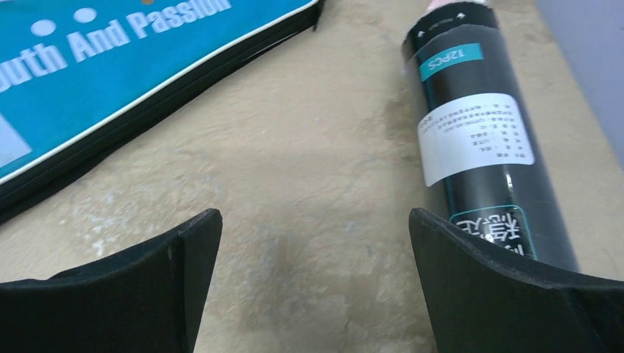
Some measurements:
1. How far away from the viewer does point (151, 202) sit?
~0.195 m
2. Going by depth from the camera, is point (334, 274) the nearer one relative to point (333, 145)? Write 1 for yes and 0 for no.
1
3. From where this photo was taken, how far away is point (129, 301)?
~0.077 m
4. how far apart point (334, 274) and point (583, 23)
~0.350 m
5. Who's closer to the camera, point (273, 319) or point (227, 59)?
Point (273, 319)
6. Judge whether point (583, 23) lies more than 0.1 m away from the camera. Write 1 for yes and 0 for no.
1
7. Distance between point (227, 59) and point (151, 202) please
~0.113 m
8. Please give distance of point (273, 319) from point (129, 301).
~0.110 m
